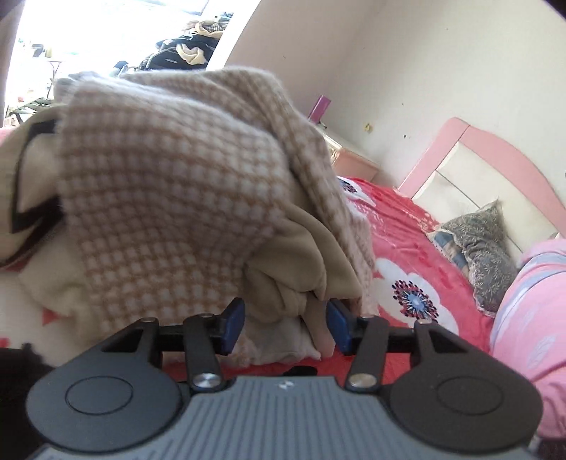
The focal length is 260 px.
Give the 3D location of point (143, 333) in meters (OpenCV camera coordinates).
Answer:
(-0.050, 0.033, 0.079)

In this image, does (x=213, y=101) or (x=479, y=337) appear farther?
(x=479, y=337)

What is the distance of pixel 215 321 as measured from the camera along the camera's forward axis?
10.2 cm

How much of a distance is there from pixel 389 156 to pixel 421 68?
55.5cm

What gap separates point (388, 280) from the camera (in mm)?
404

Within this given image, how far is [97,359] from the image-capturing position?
0.190 ft

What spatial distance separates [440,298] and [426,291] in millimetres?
42

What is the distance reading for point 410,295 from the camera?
399 mm

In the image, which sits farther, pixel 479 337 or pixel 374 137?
pixel 374 137

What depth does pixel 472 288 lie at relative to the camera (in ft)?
1.906

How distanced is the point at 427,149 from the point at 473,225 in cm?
52.1

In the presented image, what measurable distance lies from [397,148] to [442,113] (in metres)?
0.323

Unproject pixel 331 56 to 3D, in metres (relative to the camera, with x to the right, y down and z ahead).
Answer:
(0.273, -1.131, 1.337)

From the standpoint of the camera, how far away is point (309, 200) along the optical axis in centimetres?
18.3

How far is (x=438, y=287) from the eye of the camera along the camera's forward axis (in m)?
0.478

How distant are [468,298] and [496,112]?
94.4cm

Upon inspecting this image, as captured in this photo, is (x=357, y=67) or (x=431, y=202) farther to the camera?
(x=357, y=67)

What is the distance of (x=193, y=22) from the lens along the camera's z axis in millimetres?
1246

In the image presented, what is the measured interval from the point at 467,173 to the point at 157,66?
1851 mm

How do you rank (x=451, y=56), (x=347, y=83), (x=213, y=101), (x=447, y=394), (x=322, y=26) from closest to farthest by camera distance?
(x=447, y=394)
(x=213, y=101)
(x=451, y=56)
(x=322, y=26)
(x=347, y=83)

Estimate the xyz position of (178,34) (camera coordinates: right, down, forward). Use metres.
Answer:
(-0.760, -1.438, 1.315)

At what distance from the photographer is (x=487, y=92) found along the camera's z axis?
2.738 feet

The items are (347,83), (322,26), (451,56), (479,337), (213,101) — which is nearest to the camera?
(213,101)
